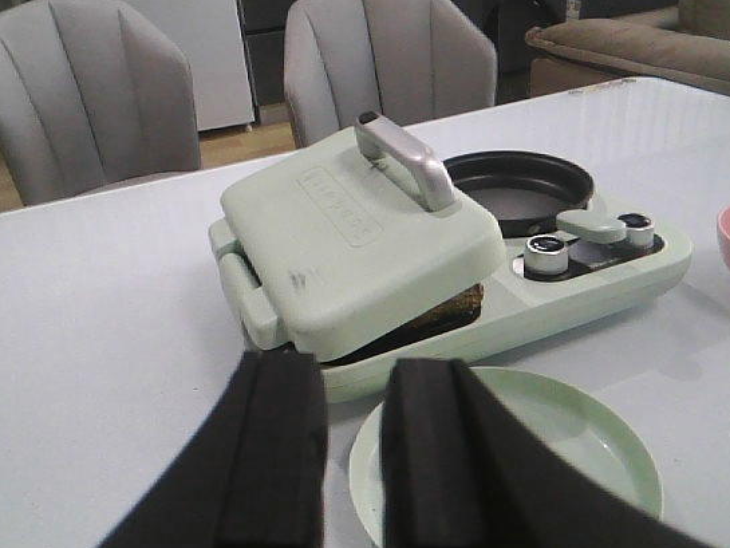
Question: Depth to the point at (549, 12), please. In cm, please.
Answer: 217.9 cm from the camera.

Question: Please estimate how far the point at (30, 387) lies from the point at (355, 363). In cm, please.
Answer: I get 28.9 cm.

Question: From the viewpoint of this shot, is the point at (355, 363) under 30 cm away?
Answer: no

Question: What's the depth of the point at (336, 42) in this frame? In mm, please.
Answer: I'd estimate 1422 mm.

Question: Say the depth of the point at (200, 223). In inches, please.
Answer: 31.2 in.

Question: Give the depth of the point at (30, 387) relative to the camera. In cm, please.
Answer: I'd say 54.6 cm.

